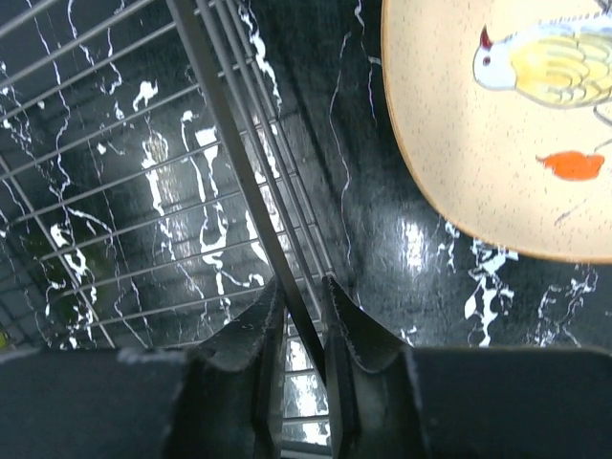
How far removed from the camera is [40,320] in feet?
1.104

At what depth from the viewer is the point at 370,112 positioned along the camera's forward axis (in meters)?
0.202

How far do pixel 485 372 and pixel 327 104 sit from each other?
19.3 cm

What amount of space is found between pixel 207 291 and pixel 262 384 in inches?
8.04

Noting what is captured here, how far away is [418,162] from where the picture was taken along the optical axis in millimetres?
182

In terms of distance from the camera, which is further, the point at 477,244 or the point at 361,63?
the point at 477,244

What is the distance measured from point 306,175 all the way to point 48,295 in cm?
26.0

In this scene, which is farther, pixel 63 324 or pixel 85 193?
pixel 63 324

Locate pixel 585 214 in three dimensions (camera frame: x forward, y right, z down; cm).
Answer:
(18.3, 13.7, -0.9)

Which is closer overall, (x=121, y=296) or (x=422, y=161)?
(x=422, y=161)

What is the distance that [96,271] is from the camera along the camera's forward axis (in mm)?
296

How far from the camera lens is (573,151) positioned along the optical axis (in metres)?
0.179

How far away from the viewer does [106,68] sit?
228 millimetres

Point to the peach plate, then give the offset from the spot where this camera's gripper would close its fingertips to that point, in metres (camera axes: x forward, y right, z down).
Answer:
(497, 163), offset (0.037, 0.096, -0.055)

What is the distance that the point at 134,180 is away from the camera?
255 mm

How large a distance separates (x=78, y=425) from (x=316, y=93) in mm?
200

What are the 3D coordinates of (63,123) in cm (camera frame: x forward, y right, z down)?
(25.0, -16.6, -7.4)

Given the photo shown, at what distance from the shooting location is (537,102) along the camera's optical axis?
0.575 feet
